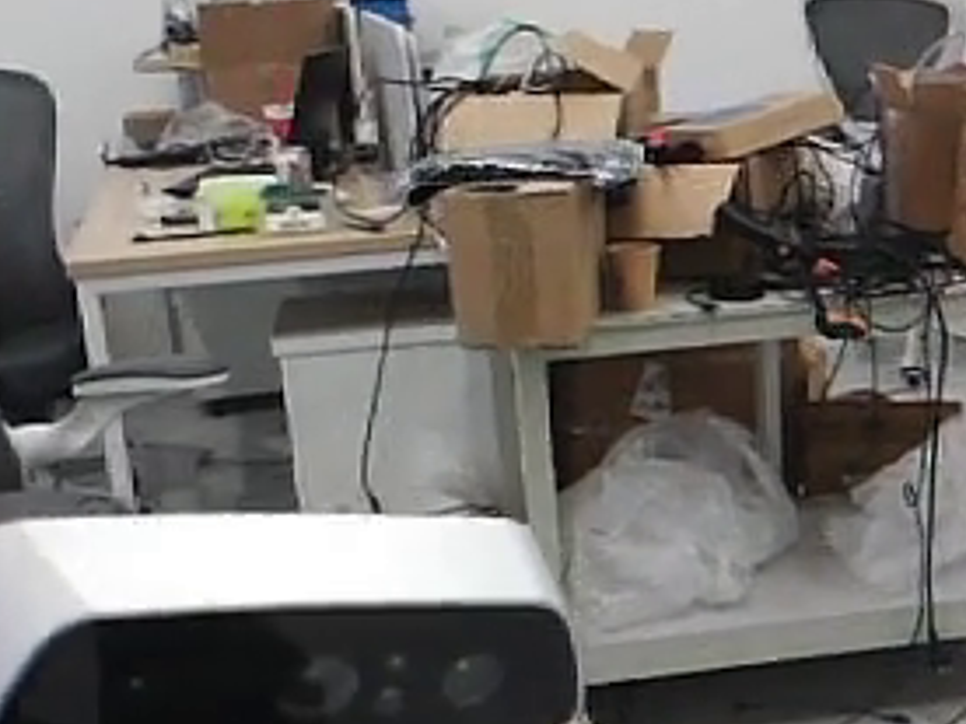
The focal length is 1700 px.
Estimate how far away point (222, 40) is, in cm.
338.3
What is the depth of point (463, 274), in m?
2.153
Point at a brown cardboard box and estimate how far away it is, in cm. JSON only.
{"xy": [257, 43], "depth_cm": 338.8}
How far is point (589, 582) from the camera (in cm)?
251.1
